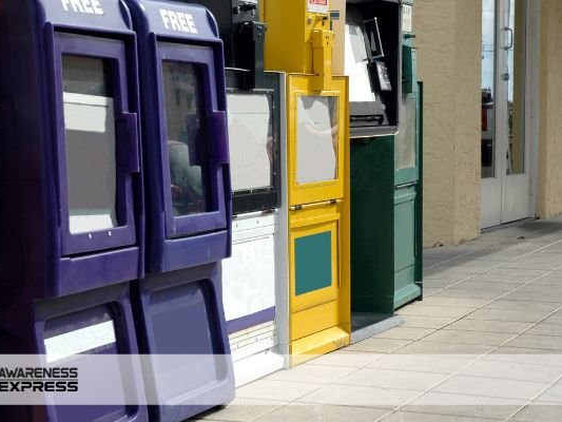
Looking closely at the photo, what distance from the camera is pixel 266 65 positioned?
36.1ft

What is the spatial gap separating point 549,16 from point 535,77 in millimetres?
726

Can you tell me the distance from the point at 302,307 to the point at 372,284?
2.40 meters

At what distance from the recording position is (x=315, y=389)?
9831 mm

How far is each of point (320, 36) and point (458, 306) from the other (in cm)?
367

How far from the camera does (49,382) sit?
7.07 metres

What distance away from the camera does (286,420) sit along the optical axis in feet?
28.9

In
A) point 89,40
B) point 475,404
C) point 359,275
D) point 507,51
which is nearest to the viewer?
point 89,40

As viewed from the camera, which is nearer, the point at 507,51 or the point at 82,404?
the point at 82,404

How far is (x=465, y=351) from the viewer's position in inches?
448

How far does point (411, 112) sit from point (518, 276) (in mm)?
3059

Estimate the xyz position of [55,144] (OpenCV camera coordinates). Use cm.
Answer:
(-72, -21, 696)

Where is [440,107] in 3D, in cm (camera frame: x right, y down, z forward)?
(141, -92, 1933)

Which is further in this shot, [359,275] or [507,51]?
[507,51]

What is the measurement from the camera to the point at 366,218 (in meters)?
13.2

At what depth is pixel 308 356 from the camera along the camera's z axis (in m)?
10.9

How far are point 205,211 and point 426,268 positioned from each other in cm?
867

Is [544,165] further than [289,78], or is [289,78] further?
[544,165]

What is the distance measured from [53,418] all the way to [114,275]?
27.3 inches

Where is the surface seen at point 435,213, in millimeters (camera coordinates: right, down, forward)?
(1387, 24, 19556)

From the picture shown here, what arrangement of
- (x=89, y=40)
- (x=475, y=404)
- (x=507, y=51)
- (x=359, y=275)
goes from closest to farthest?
(x=89, y=40) < (x=475, y=404) < (x=359, y=275) < (x=507, y=51)

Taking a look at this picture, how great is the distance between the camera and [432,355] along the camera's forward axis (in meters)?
11.3

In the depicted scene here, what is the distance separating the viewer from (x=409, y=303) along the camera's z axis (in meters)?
14.2
